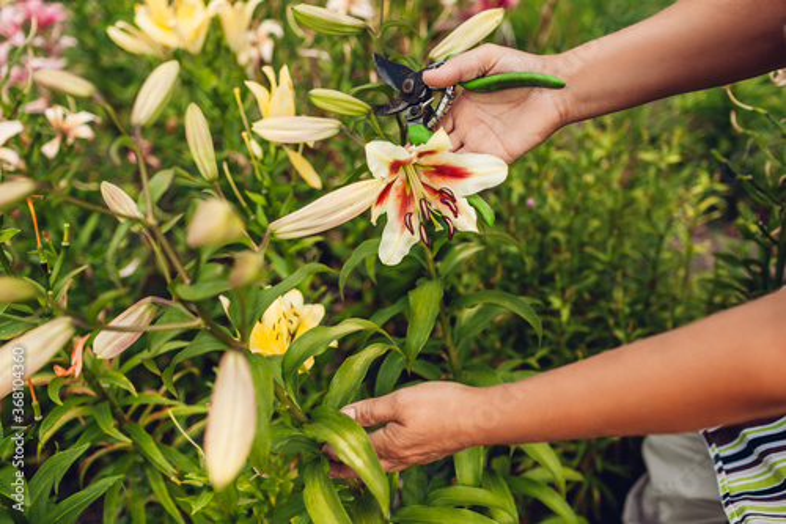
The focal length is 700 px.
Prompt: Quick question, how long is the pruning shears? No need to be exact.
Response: 202 mm or so.

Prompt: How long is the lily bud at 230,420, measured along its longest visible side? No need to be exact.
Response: It measures roughly 93 mm.

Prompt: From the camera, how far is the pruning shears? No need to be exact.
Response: The camera is 733 mm from the pruning shears.

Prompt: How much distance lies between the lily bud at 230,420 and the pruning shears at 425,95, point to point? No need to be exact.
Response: Roughly 409 mm.

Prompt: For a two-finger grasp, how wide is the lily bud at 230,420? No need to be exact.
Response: Looks like 32 mm.

